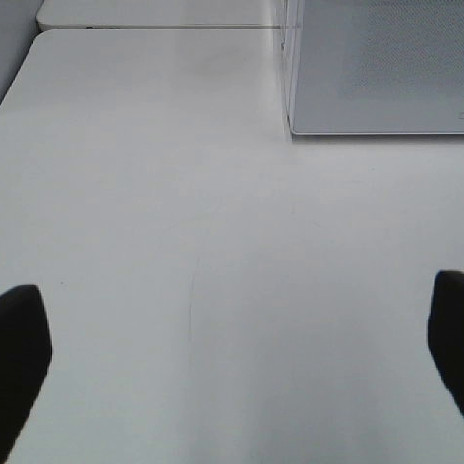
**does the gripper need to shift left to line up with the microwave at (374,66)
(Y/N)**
N

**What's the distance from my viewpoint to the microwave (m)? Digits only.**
0.459

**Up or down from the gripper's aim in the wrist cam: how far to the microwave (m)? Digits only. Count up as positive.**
+0.040

